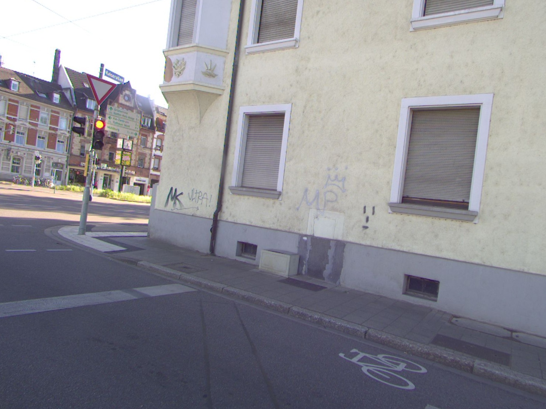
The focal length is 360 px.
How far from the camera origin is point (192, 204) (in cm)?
985

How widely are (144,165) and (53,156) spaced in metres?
14.8

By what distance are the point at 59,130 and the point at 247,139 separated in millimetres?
56621

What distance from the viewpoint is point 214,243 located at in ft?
29.8

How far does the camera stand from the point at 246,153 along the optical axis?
29.7 ft

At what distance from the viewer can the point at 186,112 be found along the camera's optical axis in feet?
33.1

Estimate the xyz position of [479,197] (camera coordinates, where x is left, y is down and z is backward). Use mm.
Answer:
(-3436, -110, -5798)

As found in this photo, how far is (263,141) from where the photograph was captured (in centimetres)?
880

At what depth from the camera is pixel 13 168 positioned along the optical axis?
5566 centimetres

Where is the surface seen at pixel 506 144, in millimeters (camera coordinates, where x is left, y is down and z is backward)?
(-3797, -946, -5649)

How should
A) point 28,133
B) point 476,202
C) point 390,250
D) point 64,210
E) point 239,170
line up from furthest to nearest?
point 28,133 → point 64,210 → point 239,170 → point 390,250 → point 476,202

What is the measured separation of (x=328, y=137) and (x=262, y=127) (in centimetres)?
194

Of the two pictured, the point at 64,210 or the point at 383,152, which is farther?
the point at 64,210

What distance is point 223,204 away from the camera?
918 cm

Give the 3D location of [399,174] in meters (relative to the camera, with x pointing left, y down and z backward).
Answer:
(-2.37, -0.54, -6.62)

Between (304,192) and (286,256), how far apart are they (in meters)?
1.40

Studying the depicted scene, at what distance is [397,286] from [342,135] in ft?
10.1

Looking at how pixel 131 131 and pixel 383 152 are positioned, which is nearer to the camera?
pixel 383 152

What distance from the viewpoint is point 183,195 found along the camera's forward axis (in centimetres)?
1003

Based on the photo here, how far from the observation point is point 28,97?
172ft

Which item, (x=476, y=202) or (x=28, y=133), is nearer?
(x=476, y=202)

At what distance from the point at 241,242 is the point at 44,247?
13.9 feet

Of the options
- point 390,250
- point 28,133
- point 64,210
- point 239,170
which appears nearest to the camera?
point 390,250
